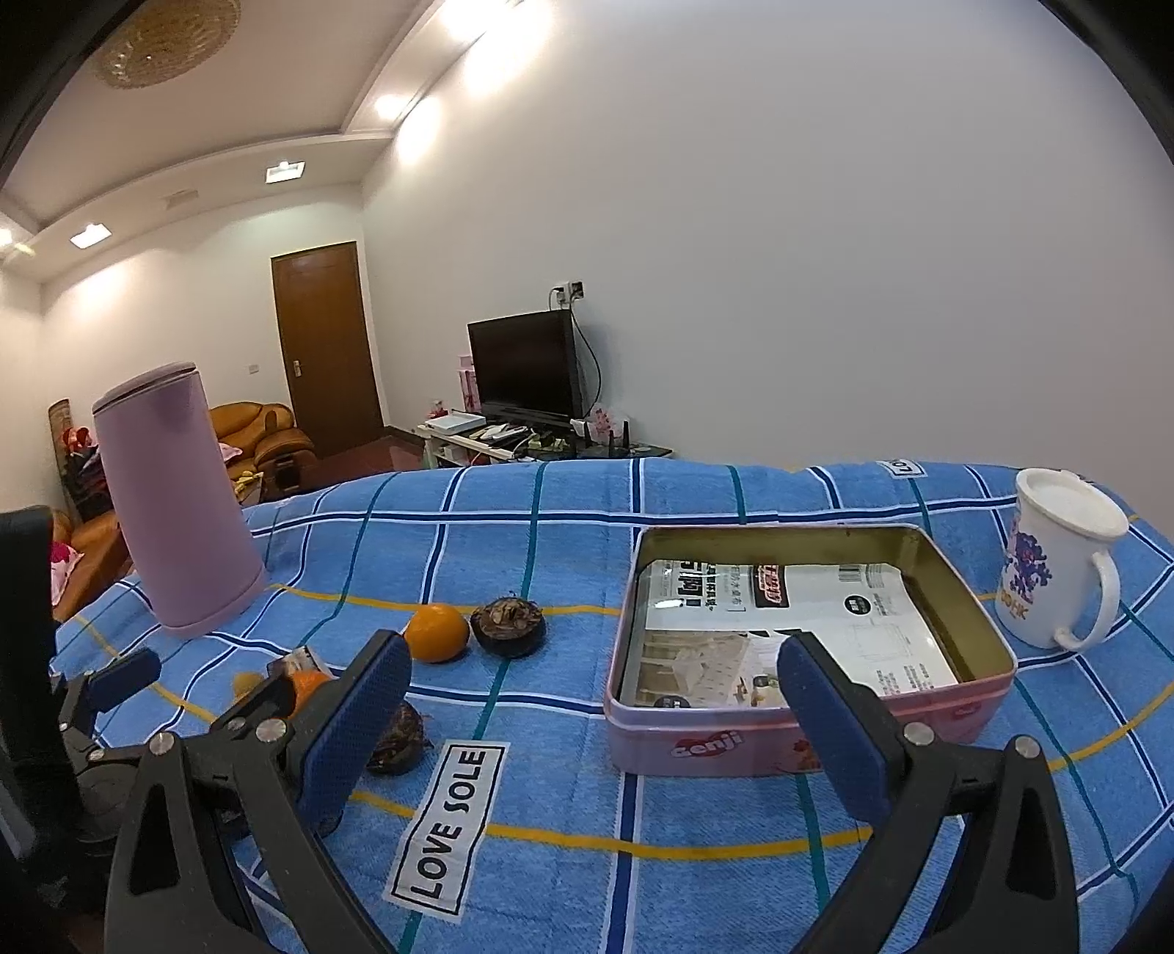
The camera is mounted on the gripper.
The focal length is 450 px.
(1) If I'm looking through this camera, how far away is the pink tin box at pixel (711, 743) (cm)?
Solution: 16.2 centimeters
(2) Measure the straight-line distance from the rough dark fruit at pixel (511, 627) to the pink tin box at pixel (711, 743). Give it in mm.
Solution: 139 millimeters
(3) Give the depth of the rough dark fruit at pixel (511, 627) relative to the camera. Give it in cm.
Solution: 25.8 centimeters
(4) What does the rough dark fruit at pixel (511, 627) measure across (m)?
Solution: 0.042 meters
